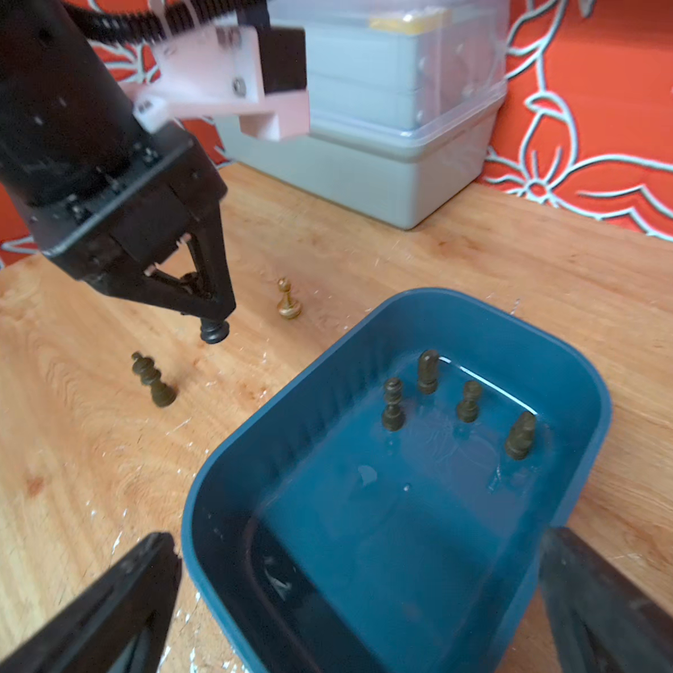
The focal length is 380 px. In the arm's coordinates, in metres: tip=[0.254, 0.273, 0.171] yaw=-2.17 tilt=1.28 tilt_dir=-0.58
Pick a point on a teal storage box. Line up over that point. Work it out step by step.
Teal storage box: pixel (314, 414)
Where the gripper would land: (376, 667)
Offset right in the picture ≈ -0.041 m
Offset up in the picture ≈ 0.132 m
Picture right, in the arm's axes = (cos(yaw), sin(yaw)) = (cos(-2.17), sin(-2.17)) = (-0.564, -0.826)
Picture up, in the arm's axes = (-sin(yaw), cos(yaw)) = (0.826, -0.564)
Move = offset right · picture right + offset up · picture up = -0.041 · (-0.564, -0.826) + 0.132 · (0.826, -0.564) = (0.132, -0.041) m
New position = tip + move = (0.254, 0.273) + (0.132, -0.041) = (0.386, 0.232) m
Distance to move = √(0.132² + (-0.041)²) = 0.138 m
Already lined up (within 0.02 m)? 0.138 ≥ 0.02, so no
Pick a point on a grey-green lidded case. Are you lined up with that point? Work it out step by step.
Grey-green lidded case: pixel (391, 152)
Where the gripper would land: (376, 667)
Offset right in the picture ≈ 0.031 m
Offset up in the picture ≈ 0.404 m
Picture right, in the arm's axes = (cos(yaw), sin(yaw)) = (cos(-2.17), sin(-2.17)) = (-0.564, -0.826)
Picture up, in the arm's axes = (-sin(yaw), cos(yaw)) = (0.826, -0.564)
Move = offset right · picture right + offset up · picture up = 0.031 · (-0.564, -0.826) + 0.404 · (0.826, -0.564) = (0.316, -0.253) m
New position = tip + move = (0.254, 0.273) + (0.316, -0.253) = (0.570, 0.020) m
Distance to move = √(0.316² + (-0.253)²) = 0.405 m
Lined up (within 0.02 m)? 0.405 ≥ 0.02, so no
